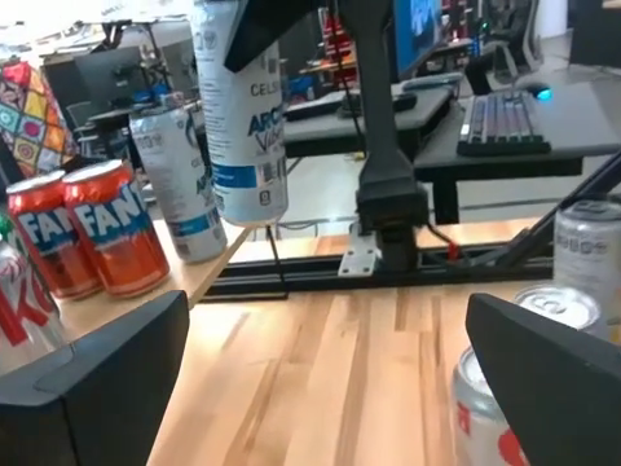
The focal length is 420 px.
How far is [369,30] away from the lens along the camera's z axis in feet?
1.683

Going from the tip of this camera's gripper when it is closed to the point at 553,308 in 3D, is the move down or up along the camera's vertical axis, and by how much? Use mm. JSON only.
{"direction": "down", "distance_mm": 34}

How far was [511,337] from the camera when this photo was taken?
9.0 cm

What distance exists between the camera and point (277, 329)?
1.809 ft

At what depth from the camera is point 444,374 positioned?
427mm

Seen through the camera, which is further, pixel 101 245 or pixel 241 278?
pixel 241 278

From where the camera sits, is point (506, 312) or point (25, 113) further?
point (25, 113)

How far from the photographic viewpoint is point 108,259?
1.233 ft

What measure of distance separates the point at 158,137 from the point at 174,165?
29 millimetres

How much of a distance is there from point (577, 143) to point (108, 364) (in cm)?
86.8

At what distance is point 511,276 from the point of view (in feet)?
1.781

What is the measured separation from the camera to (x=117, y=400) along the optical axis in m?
0.070

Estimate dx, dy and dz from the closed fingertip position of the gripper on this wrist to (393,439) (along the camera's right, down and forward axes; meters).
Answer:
(0.069, 0.163, 0.261)

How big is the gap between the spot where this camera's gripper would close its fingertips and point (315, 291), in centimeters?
51.1

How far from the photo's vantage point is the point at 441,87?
1134mm

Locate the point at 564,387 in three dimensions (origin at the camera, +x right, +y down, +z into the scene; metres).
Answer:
(0.045, 0.028, 0.076)

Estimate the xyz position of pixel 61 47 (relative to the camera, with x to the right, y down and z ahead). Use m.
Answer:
(-2.708, -2.019, 4.406)

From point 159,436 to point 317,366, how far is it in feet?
0.596

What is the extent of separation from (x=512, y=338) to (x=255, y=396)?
0.405 meters

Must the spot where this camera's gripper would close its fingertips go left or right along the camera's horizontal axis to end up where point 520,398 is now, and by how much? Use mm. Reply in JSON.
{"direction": "right", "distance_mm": 38}

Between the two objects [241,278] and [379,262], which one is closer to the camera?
[379,262]

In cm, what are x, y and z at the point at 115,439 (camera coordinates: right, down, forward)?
(-3.3, 3.5, 7.0)

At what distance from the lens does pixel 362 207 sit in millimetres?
543

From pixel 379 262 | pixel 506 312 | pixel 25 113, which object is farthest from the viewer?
pixel 25 113

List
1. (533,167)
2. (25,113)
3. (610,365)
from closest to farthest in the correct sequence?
(610,365) < (533,167) < (25,113)

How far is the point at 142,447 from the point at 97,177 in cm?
32.6

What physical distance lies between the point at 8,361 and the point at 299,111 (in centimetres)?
100.0
